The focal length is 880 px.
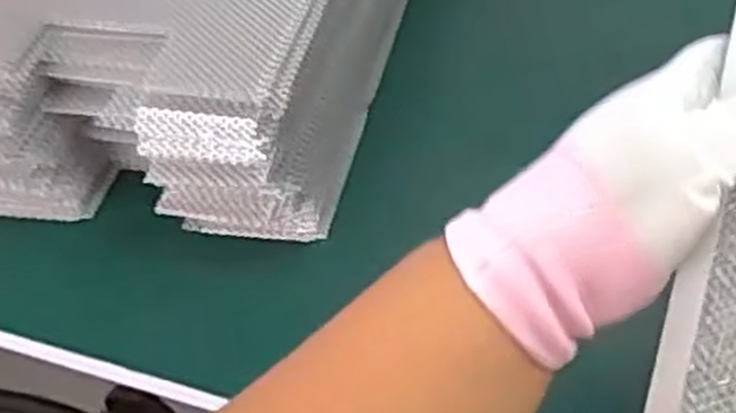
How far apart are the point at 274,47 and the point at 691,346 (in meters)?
0.278

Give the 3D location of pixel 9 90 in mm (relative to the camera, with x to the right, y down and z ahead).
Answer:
(-178, -61, 503)

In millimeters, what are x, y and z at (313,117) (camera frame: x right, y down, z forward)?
(-27, -49, 501)

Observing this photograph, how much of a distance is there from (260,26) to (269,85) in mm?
51

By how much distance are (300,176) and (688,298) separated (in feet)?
0.822

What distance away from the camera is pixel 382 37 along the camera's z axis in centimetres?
59.8

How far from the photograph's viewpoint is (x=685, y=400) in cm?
29.4

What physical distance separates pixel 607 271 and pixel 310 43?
0.268 meters

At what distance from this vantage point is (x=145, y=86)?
0.474 m

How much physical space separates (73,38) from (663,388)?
0.372 m

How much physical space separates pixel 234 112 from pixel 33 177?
0.143 metres

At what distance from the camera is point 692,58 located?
0.302 metres

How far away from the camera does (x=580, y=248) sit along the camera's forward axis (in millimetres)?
268

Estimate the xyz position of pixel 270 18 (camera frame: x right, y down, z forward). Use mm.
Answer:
(-51, -104, 500)

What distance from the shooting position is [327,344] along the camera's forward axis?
1.006 ft

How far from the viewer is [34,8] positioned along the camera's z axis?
61.4 centimetres

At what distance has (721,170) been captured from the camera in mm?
263

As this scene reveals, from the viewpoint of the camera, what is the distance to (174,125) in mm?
468
